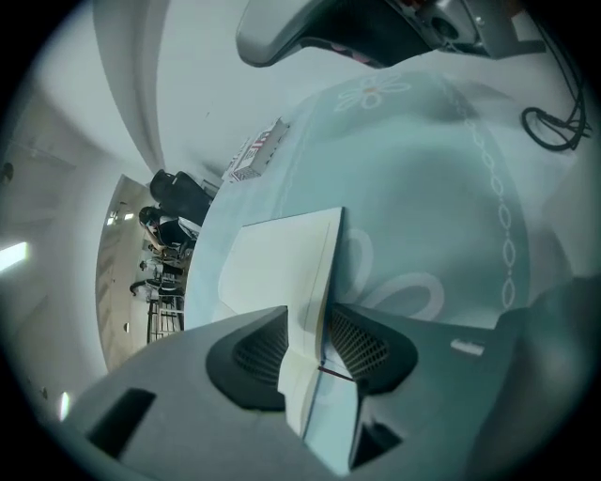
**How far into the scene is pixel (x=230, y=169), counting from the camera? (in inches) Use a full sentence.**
Pixel (x=230, y=169) is at a depth of 15.8 in.

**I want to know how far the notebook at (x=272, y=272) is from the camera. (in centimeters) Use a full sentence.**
The camera sees the notebook at (x=272, y=272) at a depth of 17.7 cm.

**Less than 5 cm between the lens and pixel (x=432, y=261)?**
No.

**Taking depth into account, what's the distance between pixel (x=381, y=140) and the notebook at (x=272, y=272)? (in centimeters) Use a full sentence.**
The distance of pixel (x=381, y=140) from the notebook at (x=272, y=272) is about 21.8 cm.

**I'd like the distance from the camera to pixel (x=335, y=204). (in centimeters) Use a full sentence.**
The camera sees pixel (x=335, y=204) at a depth of 15.5 cm.

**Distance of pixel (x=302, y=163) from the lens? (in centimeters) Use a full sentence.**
Looking through the camera, pixel (x=302, y=163) is about 22.3 cm away.

